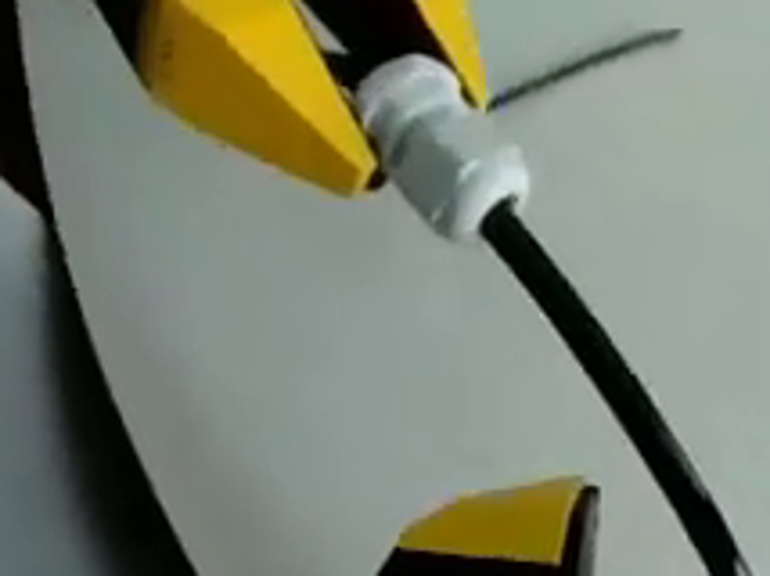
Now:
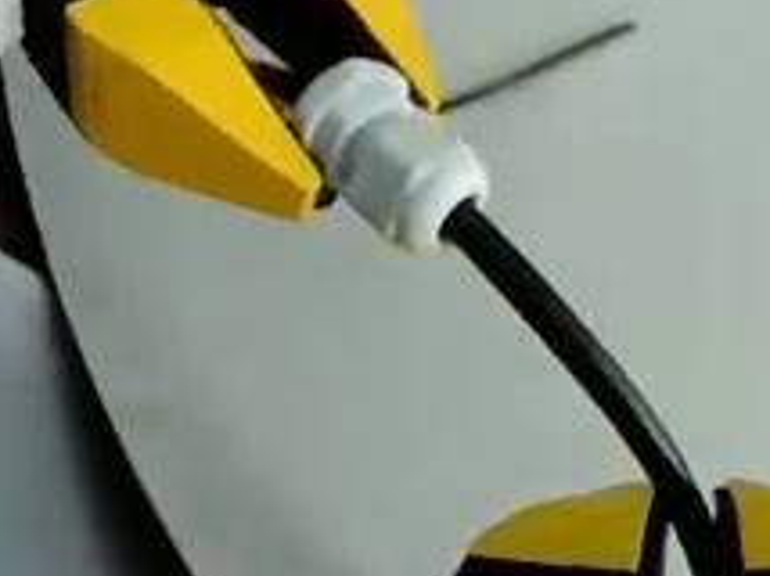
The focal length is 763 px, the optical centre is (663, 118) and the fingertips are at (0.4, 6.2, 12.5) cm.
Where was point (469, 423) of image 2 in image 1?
[455, 406]
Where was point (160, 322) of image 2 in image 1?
[160, 276]
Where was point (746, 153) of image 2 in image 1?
[744, 185]
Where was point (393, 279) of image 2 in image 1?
[400, 258]
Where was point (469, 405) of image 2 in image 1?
[458, 389]
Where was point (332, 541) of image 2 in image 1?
[311, 511]
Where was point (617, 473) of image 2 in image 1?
[556, 470]
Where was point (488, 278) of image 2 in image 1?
[516, 274]
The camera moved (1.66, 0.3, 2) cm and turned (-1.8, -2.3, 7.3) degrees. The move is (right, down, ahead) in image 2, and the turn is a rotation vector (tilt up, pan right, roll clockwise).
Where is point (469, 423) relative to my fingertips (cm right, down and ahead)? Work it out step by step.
In image 1: (455, 406)
Lens distortion: noticeable, but triangulation still works here
With the camera's turn undone = (455, 406) rotated by (1.8, 2.3, -7.3) degrees = (526, 398)
Shift in x = 526 − 469 = 57 px
Pixels from centre = 526 − 663 = -137 px
Depth = (focal length × move right − pixels from centre × move ahead) / shift = (763 × 1.66 − (-137) × 2) / 57 = (1266.58 − (-274)) / 57 = 1540.58 / 57 = 27.0 cm
Right of the camera ≈ -7.5 cm
Down from the camera ≈ 11.7 cm
From the fingertips = (right, down, depth) − fingertips = (-7.5, 11.7, 27.0) − (0.4, 6.2, 12.5) = (-7.9, 5.5, 14.5) cm
Is that point where the fingertips would close? no
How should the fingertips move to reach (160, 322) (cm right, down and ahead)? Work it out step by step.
In image 1: (160, 276)
Lens distortion: too large to triangulate
Estimated depth ≈ 27.1 cm
Right of the camera ≈ -21.9 cm
Down from the camera ≈ 8.9 cm
From the fingertips = (right, down, depth) − fingertips = (-21.9, 8.9, 27.1) − (0.4, 6.2, 12.5) = (-22.3, 2.7, 14.6) cm
Is that point where the fingertips would close? no
